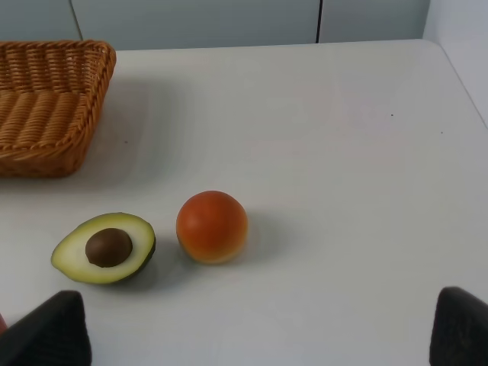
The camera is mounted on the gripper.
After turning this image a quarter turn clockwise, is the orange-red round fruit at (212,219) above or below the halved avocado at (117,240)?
below
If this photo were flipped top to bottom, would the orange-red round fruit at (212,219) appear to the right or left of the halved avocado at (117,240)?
right
